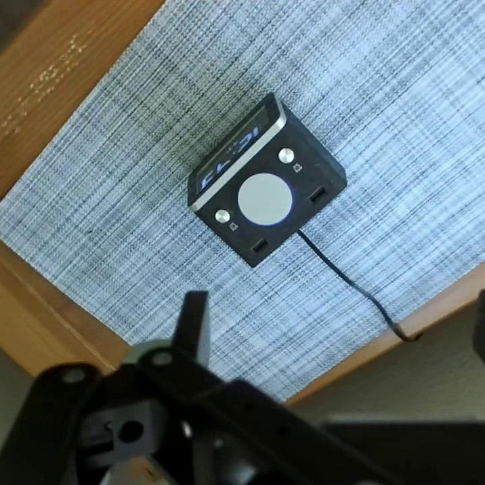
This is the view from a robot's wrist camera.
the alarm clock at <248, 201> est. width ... 10.0cm
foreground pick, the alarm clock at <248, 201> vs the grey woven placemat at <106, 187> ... the alarm clock
